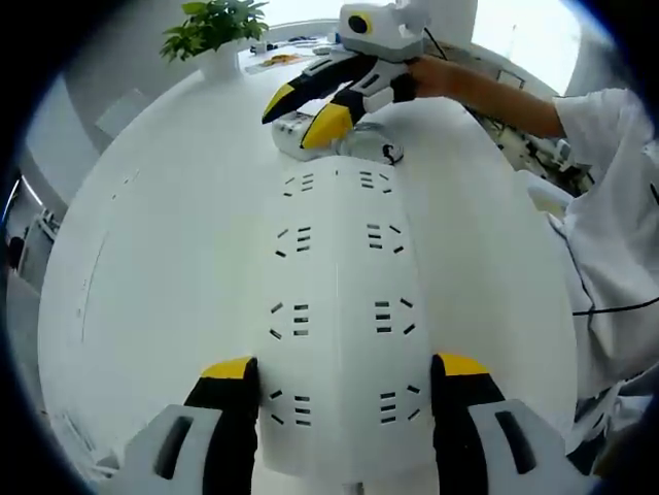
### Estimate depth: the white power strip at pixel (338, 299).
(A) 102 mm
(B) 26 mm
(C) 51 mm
A

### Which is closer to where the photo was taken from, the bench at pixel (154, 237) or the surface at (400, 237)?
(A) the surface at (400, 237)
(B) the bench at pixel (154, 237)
A

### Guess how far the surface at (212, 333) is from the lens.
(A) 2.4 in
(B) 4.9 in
B

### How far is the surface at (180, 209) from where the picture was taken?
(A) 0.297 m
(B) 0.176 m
B

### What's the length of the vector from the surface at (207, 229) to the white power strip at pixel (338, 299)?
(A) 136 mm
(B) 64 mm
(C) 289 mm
A

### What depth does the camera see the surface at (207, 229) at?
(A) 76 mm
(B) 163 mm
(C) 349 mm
B

